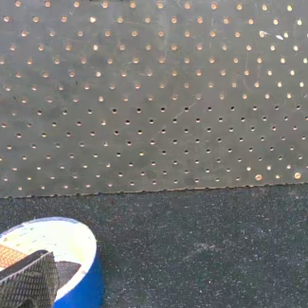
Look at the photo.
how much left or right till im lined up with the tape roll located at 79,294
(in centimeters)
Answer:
Left 8.2 centimeters
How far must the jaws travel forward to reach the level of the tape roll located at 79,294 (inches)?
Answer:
2.8 inches
